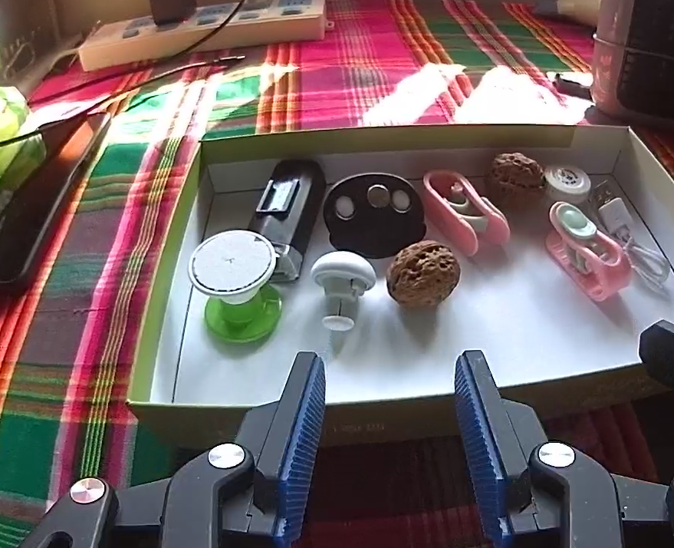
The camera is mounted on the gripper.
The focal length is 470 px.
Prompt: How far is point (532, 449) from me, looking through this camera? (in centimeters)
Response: about 7.9 centimeters

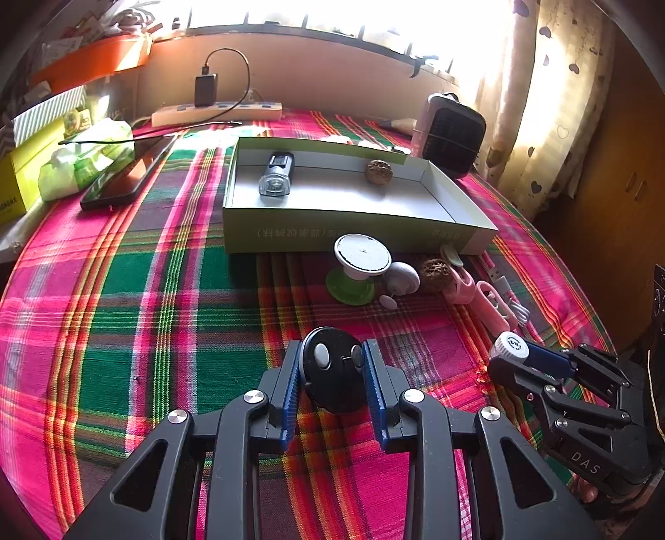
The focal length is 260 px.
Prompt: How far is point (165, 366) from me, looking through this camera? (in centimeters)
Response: about 10.6 centimeters

